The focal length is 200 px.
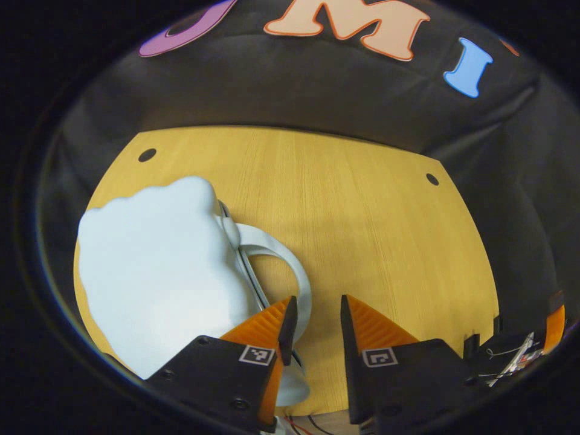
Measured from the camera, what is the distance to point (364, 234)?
0.345 meters

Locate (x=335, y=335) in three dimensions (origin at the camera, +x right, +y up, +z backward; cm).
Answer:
(5.9, -20.4, -23.7)

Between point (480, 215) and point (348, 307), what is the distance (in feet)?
2.435

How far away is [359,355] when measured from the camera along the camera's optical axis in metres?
0.062

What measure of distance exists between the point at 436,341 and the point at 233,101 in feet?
1.928

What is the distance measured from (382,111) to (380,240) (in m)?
0.401

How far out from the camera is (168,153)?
413 millimetres

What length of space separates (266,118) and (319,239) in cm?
39.8

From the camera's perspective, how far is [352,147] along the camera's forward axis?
0.497 meters

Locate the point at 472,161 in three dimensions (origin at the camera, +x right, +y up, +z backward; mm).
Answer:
(684, 259, -464)

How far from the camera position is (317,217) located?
35.5cm

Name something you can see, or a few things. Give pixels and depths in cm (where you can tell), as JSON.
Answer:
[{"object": "wooden table", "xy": [360, 211], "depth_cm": 37.5}, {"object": "small pale-blue suitcase", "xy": [161, 272]}]

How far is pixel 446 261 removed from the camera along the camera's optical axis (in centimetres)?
32.7

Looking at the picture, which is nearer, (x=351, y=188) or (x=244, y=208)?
(x=244, y=208)

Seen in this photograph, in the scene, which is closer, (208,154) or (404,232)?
(404,232)

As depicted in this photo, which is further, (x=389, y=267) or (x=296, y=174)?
(x=296, y=174)

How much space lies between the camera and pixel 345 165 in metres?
0.447

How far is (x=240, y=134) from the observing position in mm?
471
